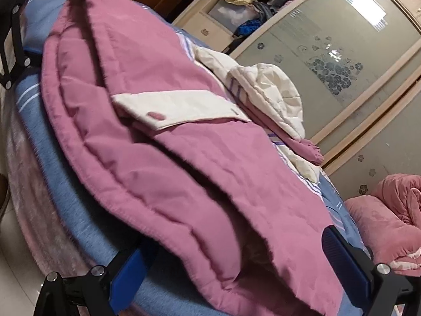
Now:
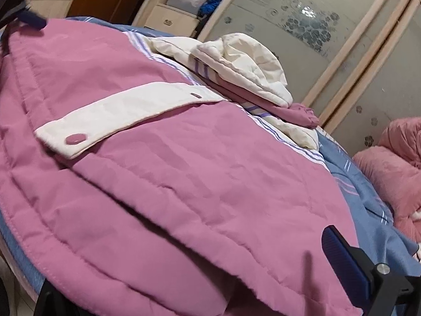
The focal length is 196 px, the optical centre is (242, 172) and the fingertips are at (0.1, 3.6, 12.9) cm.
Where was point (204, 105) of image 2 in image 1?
[239, 122]
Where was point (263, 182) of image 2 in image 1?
[278, 191]
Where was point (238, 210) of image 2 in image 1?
[264, 203]
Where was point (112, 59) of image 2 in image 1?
[177, 59]
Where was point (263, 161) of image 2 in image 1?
[279, 177]
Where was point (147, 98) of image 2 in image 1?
[203, 102]
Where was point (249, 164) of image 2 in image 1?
[271, 175]
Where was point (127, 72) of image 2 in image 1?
[186, 74]
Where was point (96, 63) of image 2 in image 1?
[167, 59]
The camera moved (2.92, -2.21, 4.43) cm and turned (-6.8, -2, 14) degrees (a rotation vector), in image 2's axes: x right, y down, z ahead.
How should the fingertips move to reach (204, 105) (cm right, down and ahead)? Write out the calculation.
In image 1: (239, 122)
Lens distortion: too large to triangulate
Depth ≈ 21.9 cm
Right of the camera ≈ -4.4 cm
Down from the camera ≈ -7.9 cm
From the fingertips = (right, down, depth) − fingertips = (-4.4, -7.9, 21.9) − (0.1, 3.6, 12.9) = (-4.5, -11.5, 9.0) cm
Would the fingertips close on that exact spot? no
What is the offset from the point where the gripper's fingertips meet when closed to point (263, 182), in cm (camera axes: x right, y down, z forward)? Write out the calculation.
In image 1: (278, 191)
Lens distortion: small
With the camera's turn undone = (278, 191) rotated by (6.8, 2, -14) degrees = (286, 158)
Shift in y = 158 − 182 = -24 px
Pixels from centre = 158 − 172 = -14 px
Depth = (focal length × move down − pixels from centre × move ahead) / shift = (196 × (-2.21) − (-14) × 4.43) / (-24) = (-433.16 − (-62.02)) / (-24) = -371.14 / (-24) = 15.5 cm
Right of the camera = (x − centre x) × depth / focal length = (263 − 242) × 15.5 / 196 = 1.7 cm
Down from the camera = (y − centre y) × depth / focal length = (182 − 172) × 15.5 / 196 = 0.8 cm
From the fingertips = (right, down, depth) − fingertips = (1.7, 0.8, 15.5) − (0.1, 3.6, 12.9) = (1.6, -2.8, 2.6) cm
Would the fingertips close on that exact spot? no
